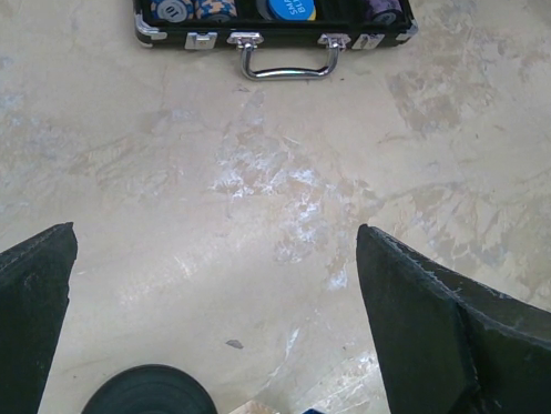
my fingertips and the case handle: how far apart? Answer: About 13.2 inches.
my fingertips and the blue round button: how far apart? Answer: About 15.7 inches.
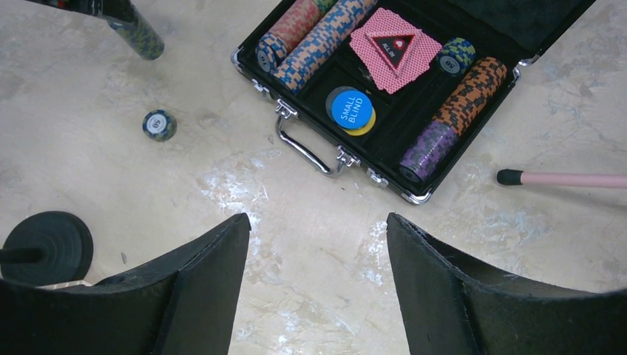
my fingertips and the case near x=512, y=29: how far apart? Answer: About 15.0 inches.
my fingertips and the blue button: how far apart? Answer: About 10.8 inches.
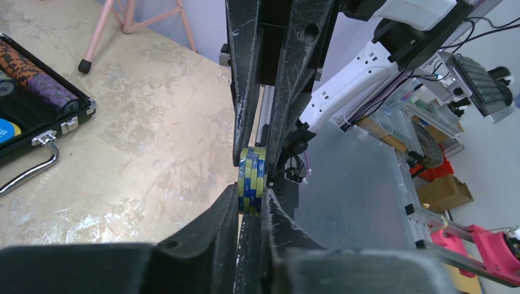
my fingertips and the blue round button: how far apart? Answer: About 17.3 inches.
my fingertips and the case handle: how far apart? Answer: About 15.8 inches.
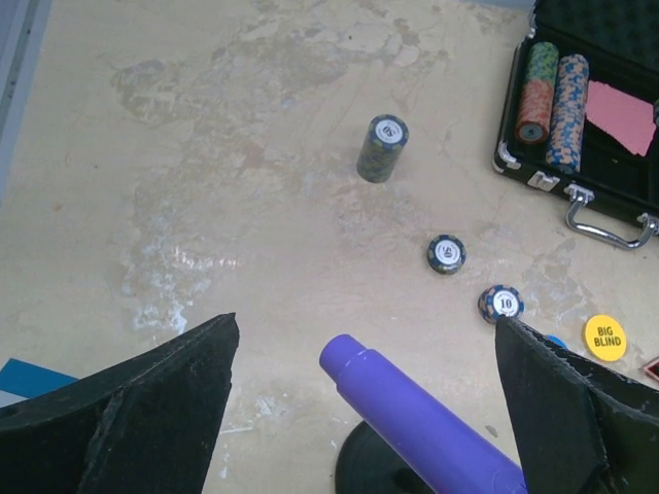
my fingertips and the yellow button: how far apart? Answer: About 16.0 inches.
my fingertips and the silver handle: how far apart? Answer: About 16.6 inches.
